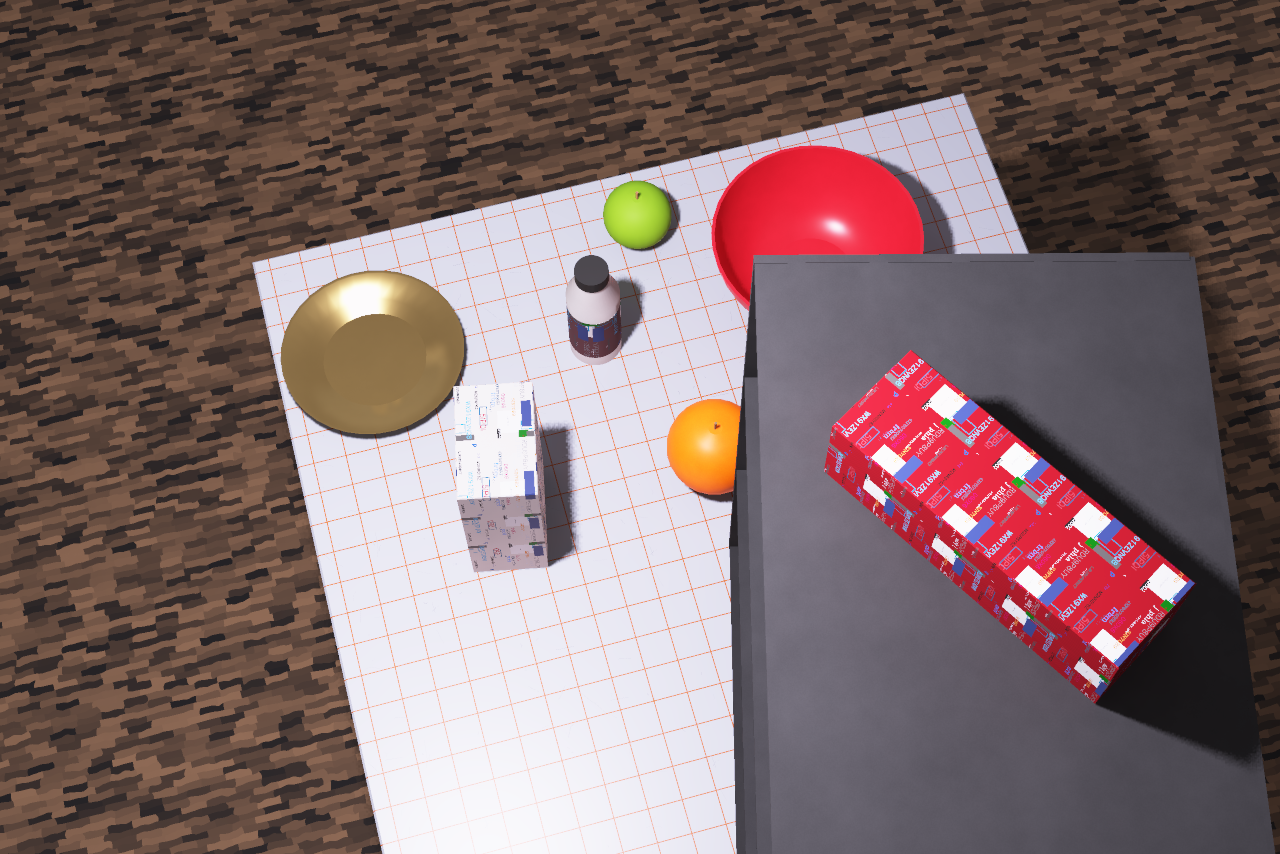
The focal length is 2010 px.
Prompt: What is the distance between the camera and point <318, 326>, in feet? Answer in JSON.
Response: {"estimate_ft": 6.0}

Prompt: What is the distance between the camera and the plate at pixel <372, 352>, in feet? Answer in JSON.
Response: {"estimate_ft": 6.0}

Prompt: What is the distance between the camera and the bottle at pixel <593, 312>, in feet? Answer in JSON.
Response: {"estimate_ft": 5.7}

Prompt: What is the distance between the camera and the box at pixel <1005, 525>, in feet? Answer in JSON.
Response: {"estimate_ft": 3.8}

